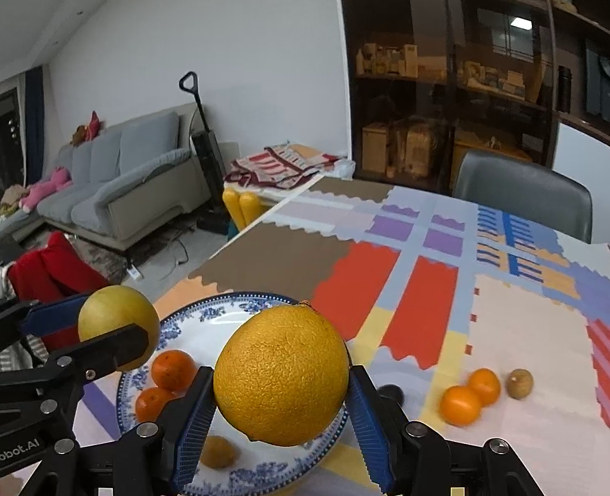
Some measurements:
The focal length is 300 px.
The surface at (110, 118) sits 243.5 centimetres from the camera.
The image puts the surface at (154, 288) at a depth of 156.1 centimetres.
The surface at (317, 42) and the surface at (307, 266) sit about 150.3 centimetres from each other.
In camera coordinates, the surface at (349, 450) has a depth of 18.8 centimetres.
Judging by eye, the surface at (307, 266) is 39.3 centimetres from the camera.
